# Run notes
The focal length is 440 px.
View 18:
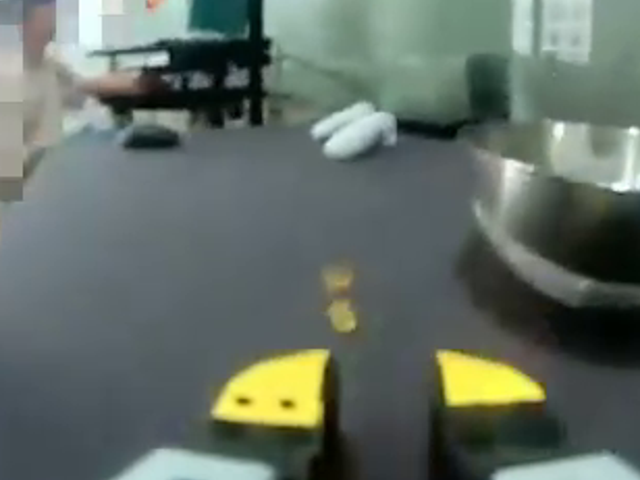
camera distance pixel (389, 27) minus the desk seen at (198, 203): 52 cm
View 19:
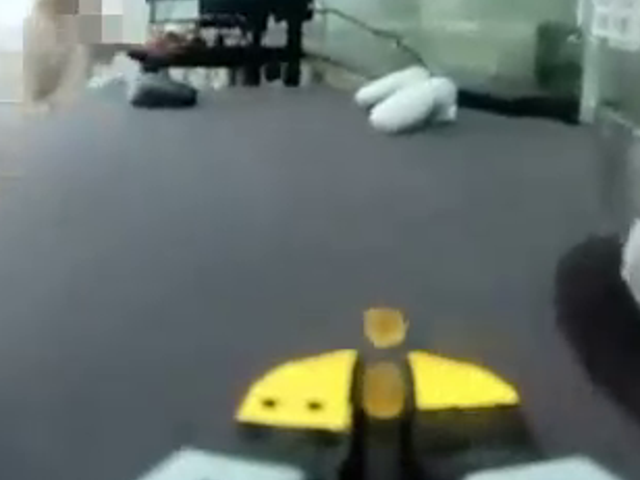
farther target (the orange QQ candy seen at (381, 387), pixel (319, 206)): pixel (319, 206)
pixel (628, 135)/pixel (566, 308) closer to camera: pixel (628, 135)
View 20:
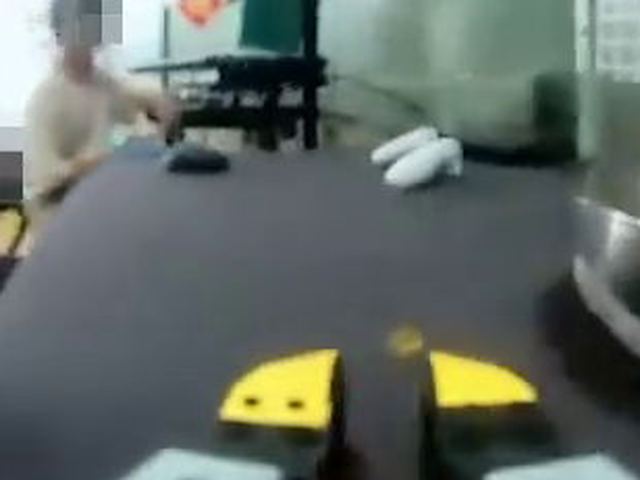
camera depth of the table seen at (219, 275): 31 cm
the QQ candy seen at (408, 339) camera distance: 23 cm
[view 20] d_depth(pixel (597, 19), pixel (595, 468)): 44 cm
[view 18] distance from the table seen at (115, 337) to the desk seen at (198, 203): 22 cm
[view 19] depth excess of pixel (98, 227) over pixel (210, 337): 7 cm
